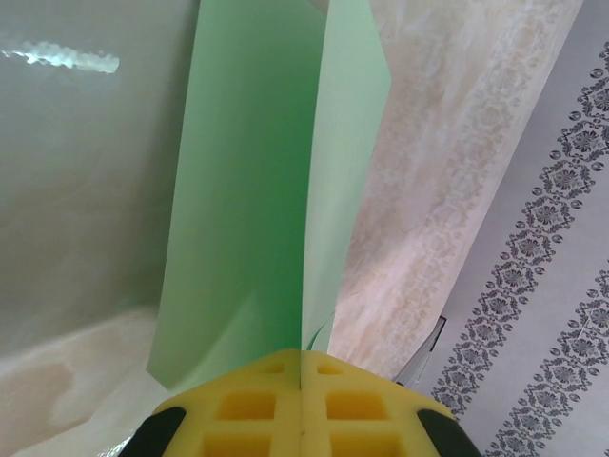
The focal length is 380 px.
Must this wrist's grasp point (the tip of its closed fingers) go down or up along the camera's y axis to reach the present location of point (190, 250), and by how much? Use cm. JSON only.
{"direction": "up", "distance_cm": 3.0}

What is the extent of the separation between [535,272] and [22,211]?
716 millimetres

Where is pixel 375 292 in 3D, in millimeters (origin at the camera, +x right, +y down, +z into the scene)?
(53, 42, 260)

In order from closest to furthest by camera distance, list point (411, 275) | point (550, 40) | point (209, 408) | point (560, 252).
point (209, 408) < point (411, 275) < point (550, 40) < point (560, 252)

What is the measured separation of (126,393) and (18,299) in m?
0.048

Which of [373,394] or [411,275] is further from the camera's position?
[411,275]

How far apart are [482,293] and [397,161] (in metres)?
0.584

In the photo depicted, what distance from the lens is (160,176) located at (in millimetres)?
84

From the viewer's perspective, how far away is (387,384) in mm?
72

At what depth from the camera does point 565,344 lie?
61.6 cm

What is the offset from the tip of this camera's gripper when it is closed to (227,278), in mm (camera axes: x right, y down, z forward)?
(-19, -22, 3)

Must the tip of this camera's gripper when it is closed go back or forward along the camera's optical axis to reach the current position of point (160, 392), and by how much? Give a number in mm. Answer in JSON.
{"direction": "forward", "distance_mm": 24}

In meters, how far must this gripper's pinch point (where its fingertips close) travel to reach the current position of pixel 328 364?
0.014

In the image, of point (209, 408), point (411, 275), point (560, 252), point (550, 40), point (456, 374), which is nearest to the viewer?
point (209, 408)

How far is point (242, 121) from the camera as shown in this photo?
0.084 meters

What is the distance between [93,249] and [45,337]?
0.021 metres

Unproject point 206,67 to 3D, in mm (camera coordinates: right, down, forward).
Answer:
(-19, -34, 77)

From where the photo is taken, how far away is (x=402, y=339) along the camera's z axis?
43.3cm

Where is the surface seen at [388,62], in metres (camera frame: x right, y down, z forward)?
(0.035, -0.065, 0.143)

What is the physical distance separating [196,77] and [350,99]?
35mm

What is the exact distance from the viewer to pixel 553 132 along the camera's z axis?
1.859 feet

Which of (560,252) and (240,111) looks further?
(560,252)

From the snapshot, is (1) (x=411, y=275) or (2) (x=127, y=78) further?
(1) (x=411, y=275)

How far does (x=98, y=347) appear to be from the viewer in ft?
0.297

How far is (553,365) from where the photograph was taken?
634 millimetres

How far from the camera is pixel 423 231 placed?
0.298 m

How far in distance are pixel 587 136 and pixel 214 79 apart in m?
0.653
